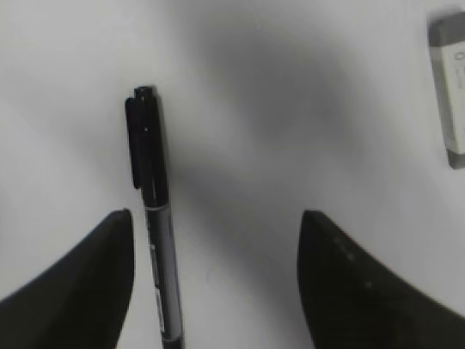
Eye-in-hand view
Which side of the eraser do I nudge, left or right, so it ends up farther from the middle of the image?
=> Left
Sorting the image centre and the eraser by x descending, which comes first, the centre or the object?
=> The object
